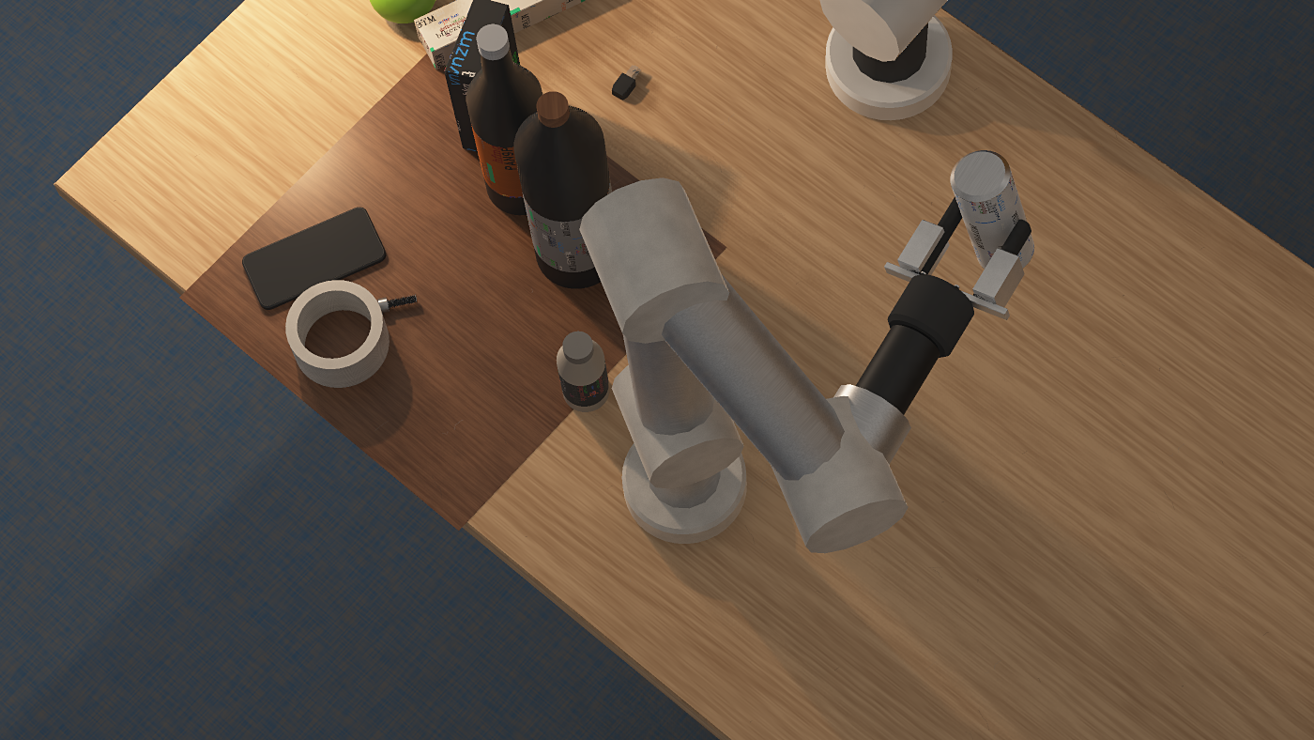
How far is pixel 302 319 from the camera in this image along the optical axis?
2.829m

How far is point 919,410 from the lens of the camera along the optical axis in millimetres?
2789

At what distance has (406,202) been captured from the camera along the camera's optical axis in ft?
9.555

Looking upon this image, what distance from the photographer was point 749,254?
112.93 inches

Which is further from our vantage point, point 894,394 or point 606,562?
point 606,562

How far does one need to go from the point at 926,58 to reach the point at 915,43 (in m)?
0.068

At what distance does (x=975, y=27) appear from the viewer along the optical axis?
3.829 metres

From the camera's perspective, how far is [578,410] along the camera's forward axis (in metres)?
2.806

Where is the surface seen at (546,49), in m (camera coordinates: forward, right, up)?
(2.978, -0.119, 0.345)

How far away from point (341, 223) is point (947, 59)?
0.659 meters

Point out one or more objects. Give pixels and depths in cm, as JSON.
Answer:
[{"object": "bolt", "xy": [395, 302], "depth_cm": 285.5}, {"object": "can", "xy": [988, 204], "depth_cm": 239.6}]

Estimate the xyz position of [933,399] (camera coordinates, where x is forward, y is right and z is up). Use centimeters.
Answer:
(279.3, 27.9, -3.0)

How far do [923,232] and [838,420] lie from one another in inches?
8.28

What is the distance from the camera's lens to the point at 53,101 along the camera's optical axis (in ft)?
12.651

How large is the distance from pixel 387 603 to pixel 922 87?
107.2 cm

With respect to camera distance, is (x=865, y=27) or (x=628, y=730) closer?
(x=865, y=27)

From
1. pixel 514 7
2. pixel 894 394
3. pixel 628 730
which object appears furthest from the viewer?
pixel 628 730

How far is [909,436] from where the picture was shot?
2.779 m
